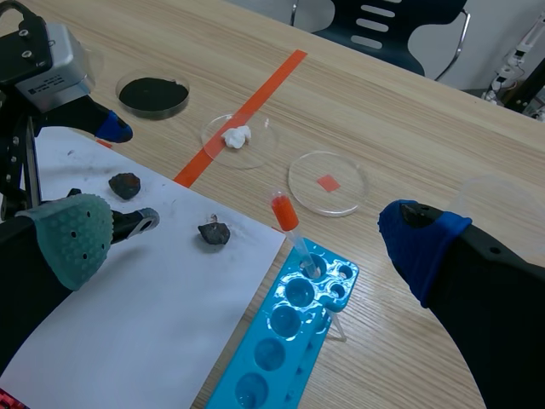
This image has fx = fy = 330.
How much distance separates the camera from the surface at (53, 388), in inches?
Approximately 9.2in.
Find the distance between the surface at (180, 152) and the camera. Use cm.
Approximately 37.6cm.
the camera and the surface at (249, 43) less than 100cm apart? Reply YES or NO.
YES.
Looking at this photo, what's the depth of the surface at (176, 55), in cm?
Approximately 47.9cm.
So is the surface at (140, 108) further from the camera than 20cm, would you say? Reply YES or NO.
YES.
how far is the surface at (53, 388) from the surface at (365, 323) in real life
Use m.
Approximately 0.245m.
